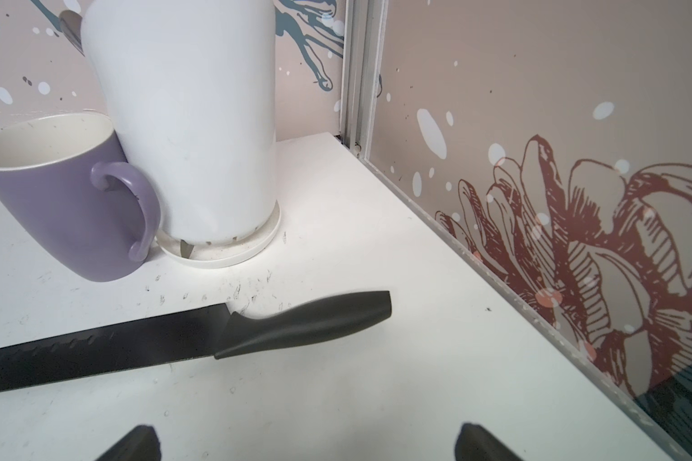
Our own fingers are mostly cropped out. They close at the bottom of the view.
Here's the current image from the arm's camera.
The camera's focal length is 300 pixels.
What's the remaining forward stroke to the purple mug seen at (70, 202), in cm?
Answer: 13.3 cm
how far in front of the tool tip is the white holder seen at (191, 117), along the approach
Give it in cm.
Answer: 14.3 cm
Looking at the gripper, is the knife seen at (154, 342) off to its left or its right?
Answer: left
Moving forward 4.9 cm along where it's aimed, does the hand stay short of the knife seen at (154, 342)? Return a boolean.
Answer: true
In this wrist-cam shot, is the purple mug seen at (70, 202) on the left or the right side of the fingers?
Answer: left
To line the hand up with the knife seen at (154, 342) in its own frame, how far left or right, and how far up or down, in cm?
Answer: left: 10.8 cm and down: 5.2 cm
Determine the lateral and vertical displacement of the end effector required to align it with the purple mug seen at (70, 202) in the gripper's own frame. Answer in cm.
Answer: left: 15.6 cm and up: 3.6 cm
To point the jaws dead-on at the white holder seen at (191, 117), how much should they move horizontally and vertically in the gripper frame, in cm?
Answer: left: 7.1 cm and up: 8.3 cm
